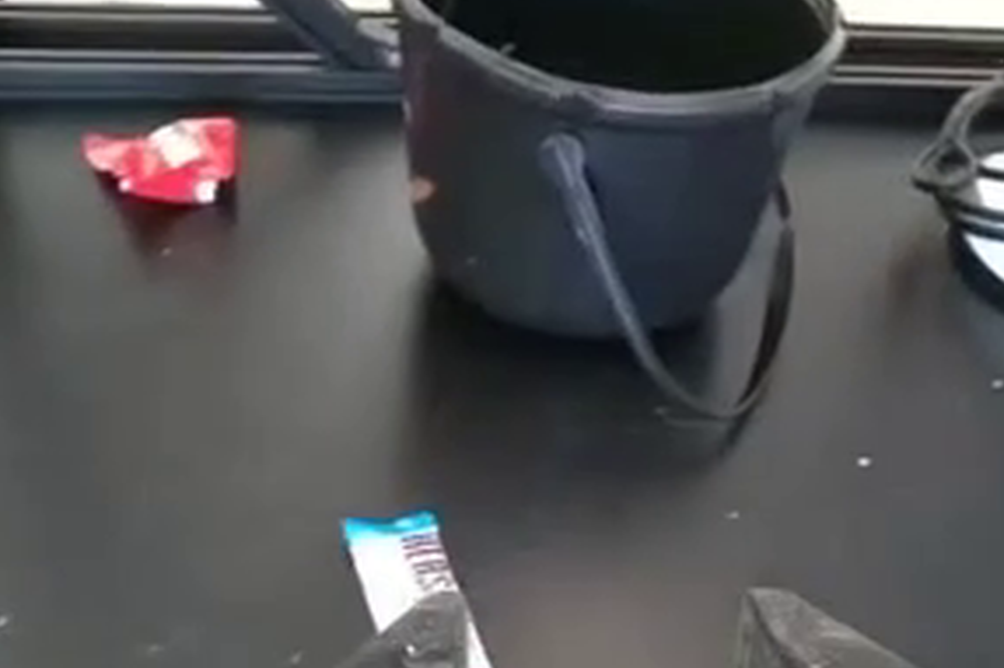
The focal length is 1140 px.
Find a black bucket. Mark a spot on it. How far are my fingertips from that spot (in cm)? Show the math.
Where the fingertips would meet: pixel (612, 657), depth ≈ 10.9 cm
Black bucket: pixel (613, 103), depth ≈ 37.4 cm
Forward = object depth − fingertip depth = 37.4 − 10.9 = 26.5 cm
Right of the fingertips ≈ 2.6 cm
Down from the fingertips ≈ -13.7 cm
Distance = √(forward² + right² + down²) = √(26.5² + 2.6² + (-13.7)²) = 29.9 cm
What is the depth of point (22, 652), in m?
0.371
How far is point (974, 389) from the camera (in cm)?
49.1
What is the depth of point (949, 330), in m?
0.517
